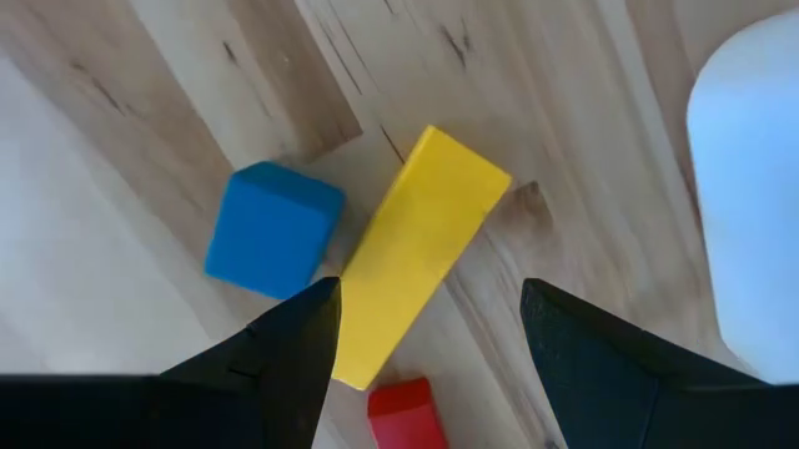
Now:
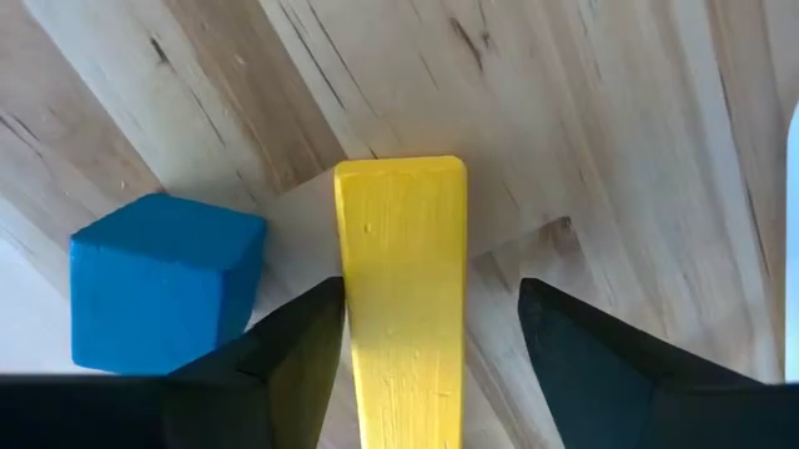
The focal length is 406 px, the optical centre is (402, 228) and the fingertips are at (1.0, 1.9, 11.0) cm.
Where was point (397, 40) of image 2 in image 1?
[401, 44]
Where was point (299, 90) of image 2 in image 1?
[328, 81]
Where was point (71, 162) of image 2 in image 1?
[158, 135]
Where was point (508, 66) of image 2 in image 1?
[485, 65]
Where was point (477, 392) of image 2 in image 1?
[466, 334]
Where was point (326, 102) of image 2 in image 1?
[348, 90]
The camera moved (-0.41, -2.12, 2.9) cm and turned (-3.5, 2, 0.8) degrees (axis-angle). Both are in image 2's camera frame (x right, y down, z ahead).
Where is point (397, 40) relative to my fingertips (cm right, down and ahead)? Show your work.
Match in image 1: (401, 44)
Lens distortion: small
Corrected for the turn = (401, 44) rotated by (3.5, -2, -0.8) degrees = (384, 13)
Parallax in y = 13 - 40 = -27 px
Pixels from centre = 13 - 228 = -215 px
Depth = (focal length * move down - pixels from centre * move ahead) / parallax = (406 * (-2.12) - (-215) * 2.9) / (-27) = (-860.72 - (-623.5)) / (-27) = -237.22 / (-27) = 8.8 cm
Right of the camera = (x - centre x) * depth / focal length = (397 - 402) * 8.8 / 406 = -0.1 cm
Down from the camera = (y - centre y) * depth / focal length = (40 - 228) * 8.8 / 406 = -4.1 cm
Offset = (right, down, depth) - fingertips = (-0.1, -4.1, 8.8) - (1.0, 1.9, 11.0) = (-1.1, -6.0, -2.2) cm
Between the fingers? no
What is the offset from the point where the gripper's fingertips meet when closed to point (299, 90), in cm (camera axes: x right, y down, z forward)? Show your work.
Match in image 1: (328, 81)
Lens distortion: small
Corrected for the turn = (328, 81) rotated by (3.5, -2, -0.8) degrees = (309, 52)
Parallax in y = 52 - 90 = -38 px
Pixels from centre = 52 - 228 = -176 px
Depth = (focal length * move down - pixels from centre * move ahead) / parallax = (406 * (-2.12) - (-176) * 2.9) / (-38) = (-860.72 - (-510.4)) / (-38) = -350.32 / (-38) = 9.2 cm
Right of the camera = (x - centre x) * depth / focal length = (299 - 402) * 9.2 / 406 = -2.3 cm
Down from the camera = (y - centre y) * depth / focal length = (90 - 228) * 9.2 / 406 = -3.1 cm
Offset = (right, down, depth) - fingertips = (-2.3, -3.1, 9.2) - (1.0, 1.9, 11.0) = (-3.3, -5.0, -1.8) cm
Between the fingers? no
